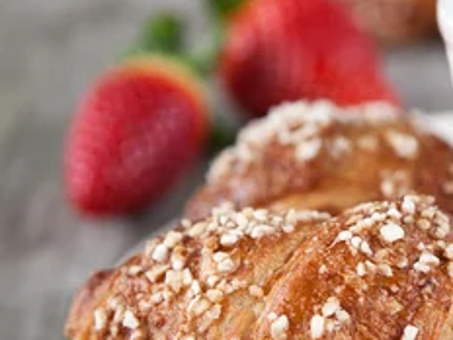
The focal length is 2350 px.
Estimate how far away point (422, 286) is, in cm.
42.1
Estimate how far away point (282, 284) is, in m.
0.42
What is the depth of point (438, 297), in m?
0.42
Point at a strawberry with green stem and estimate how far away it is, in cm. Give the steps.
Location: (137, 126)
Edges: (92, 213), (184, 28)
Apparent span = sqrt((184 - 92)^2 + (213 - 28)^2) = 207 px
Physical span: about 4.9 cm
Depth = focal length * physical span / apparent span = 2350 * 4.9 / 207 = 55.6 cm
